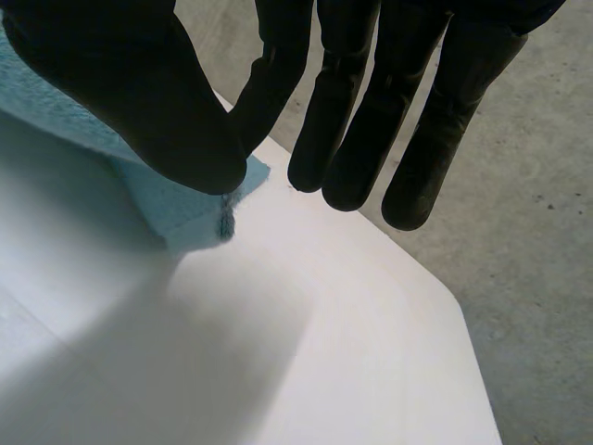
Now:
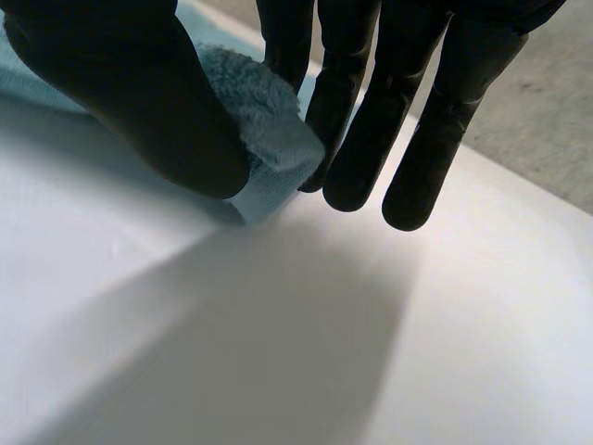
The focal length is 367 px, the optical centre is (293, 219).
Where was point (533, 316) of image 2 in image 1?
[352, 365]
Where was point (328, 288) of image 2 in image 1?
[191, 343]
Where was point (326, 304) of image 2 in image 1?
[187, 357]
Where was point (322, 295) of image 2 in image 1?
[186, 349]
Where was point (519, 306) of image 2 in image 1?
[344, 357]
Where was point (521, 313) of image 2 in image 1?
[343, 363]
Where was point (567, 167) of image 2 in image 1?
[418, 232]
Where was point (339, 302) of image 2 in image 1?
[198, 355]
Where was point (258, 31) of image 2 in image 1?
hidden
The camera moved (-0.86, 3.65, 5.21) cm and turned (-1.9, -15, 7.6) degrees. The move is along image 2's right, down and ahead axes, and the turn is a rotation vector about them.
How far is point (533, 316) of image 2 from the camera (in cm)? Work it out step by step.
Match in image 1: (352, 365)
Lens distortion: small
Corrected for the turn = (352, 365) rotated by (1.9, 15, -7.6) degrees = (476, 347)
Parallax in x = 476 − 533 = -57 px
Pixels from centre = 476 − 293 = 183 px
Depth = (focal length × move right − pixels from centre × move ahead) ÷ parallax = (367 × (-0.86) − 183 × 5.21) ÷ (-57) = (-315.62 − 953.43) ÷ (-57) = -1269.05 ÷ (-57) = 22.3 cm
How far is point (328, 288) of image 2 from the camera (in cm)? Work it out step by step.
Match in image 1: (191, 343)
Lens distortion: small
Corrected for the turn = (191, 343) rotated by (1.9, 15, -7.6) degrees = (305, 332)
Parallax in y = 332 − 288 = 44 px
Pixels from centre = 332 − 219 = 113 px
Depth = (focal length × move down − pixels from centre × move ahead) ÷ parallax = (367 × 3.65 − 113 × 5.21) ÷ 44 = (1339.55 − 588.73) ÷ 44 = 750.82 ÷ 44 = 17.1 cm
